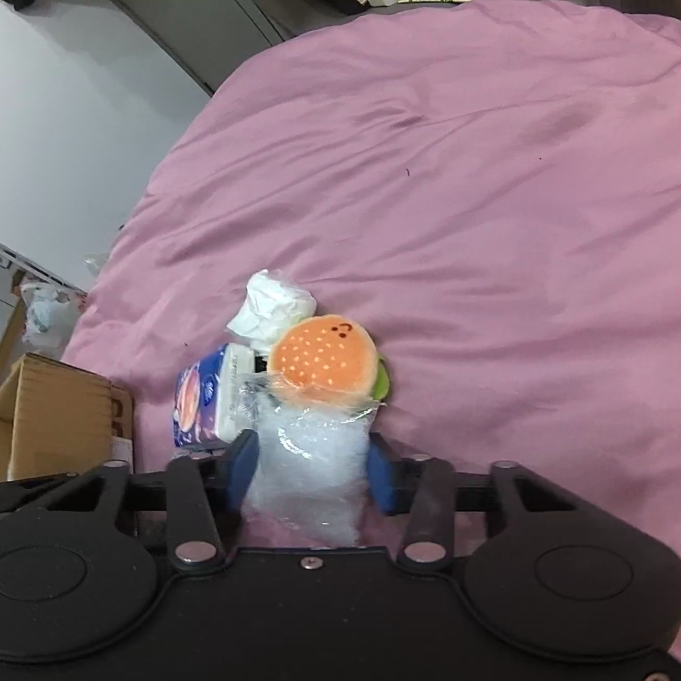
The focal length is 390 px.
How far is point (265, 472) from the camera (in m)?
0.14
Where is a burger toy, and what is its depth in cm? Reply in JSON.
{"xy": [325, 358], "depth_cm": 16.7}
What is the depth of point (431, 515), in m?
0.07
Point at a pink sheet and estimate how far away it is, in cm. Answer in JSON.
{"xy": [494, 183], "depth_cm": 18.4}
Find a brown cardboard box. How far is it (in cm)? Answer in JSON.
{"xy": [54, 417], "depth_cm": 21.9}
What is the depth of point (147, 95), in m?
1.12
